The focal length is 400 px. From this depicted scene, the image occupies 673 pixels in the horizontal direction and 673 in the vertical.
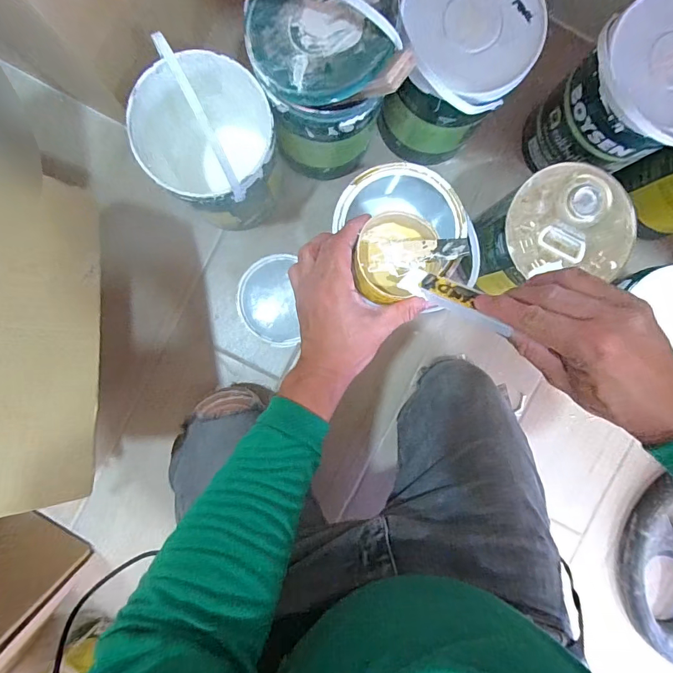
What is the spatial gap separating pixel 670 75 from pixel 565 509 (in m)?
0.668

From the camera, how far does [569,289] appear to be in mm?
300

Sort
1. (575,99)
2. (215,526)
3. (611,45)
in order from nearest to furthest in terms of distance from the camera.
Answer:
1. (215,526)
2. (611,45)
3. (575,99)

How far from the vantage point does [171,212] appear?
65.9cm

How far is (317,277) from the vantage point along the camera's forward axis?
0.372 meters

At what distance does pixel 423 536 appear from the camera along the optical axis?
0.441 m

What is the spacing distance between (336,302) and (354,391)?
0.367 meters

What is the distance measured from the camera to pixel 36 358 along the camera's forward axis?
0.380 metres

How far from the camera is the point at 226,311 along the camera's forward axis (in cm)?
68.5

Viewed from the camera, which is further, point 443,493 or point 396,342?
point 396,342

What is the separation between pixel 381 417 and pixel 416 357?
12.0 cm

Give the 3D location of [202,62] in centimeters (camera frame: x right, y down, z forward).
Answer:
(-16.6, -34.0, 50.0)

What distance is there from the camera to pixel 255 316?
687 mm

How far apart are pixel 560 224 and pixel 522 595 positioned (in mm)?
424

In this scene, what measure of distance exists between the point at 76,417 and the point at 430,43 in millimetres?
558

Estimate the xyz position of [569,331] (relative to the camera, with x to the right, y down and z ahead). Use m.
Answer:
(0.160, -0.004, 0.277)

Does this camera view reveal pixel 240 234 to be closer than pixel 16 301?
No

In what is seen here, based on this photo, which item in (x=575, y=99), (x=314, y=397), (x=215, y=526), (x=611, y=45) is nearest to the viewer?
(x=215, y=526)

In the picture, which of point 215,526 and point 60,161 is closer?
point 215,526

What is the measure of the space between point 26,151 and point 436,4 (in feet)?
2.145

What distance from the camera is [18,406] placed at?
368 millimetres

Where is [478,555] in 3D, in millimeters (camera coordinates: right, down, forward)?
(150, 231, 427)

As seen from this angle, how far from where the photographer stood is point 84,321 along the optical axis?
40.8cm
